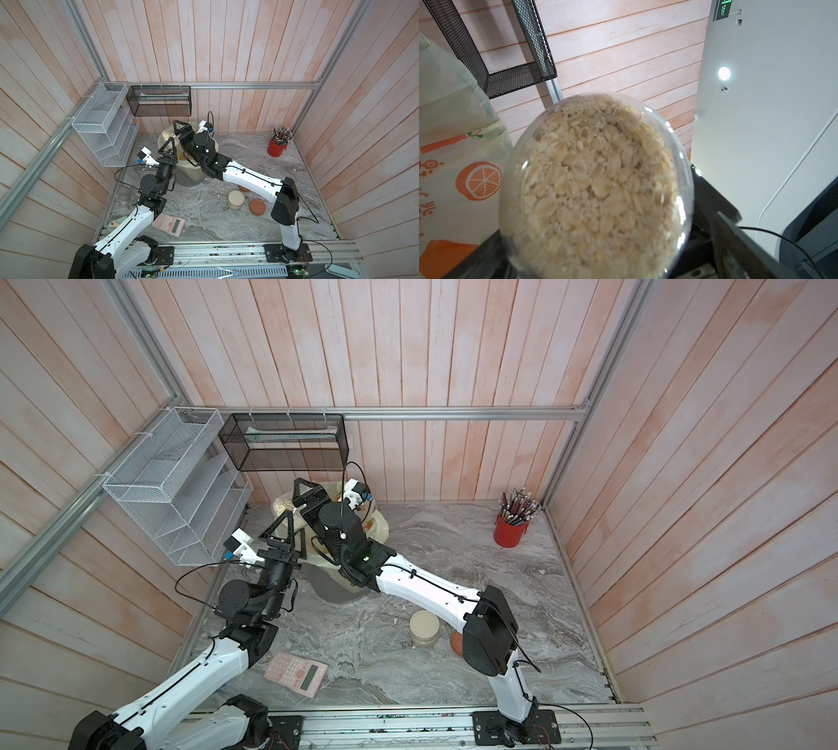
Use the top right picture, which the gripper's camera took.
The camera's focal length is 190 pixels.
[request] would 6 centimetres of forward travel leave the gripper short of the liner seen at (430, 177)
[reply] yes
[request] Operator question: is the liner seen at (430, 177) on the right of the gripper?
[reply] no
